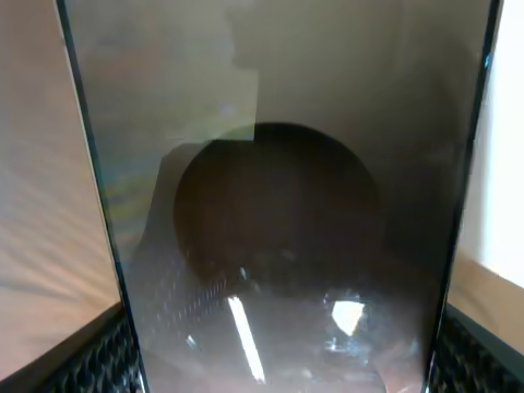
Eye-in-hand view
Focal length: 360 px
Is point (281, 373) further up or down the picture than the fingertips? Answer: down
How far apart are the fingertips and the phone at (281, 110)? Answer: approx. 0.056 m
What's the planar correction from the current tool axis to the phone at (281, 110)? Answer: left: 0.001 m and up: 0.055 m
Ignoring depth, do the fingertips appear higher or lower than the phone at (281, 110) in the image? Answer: lower
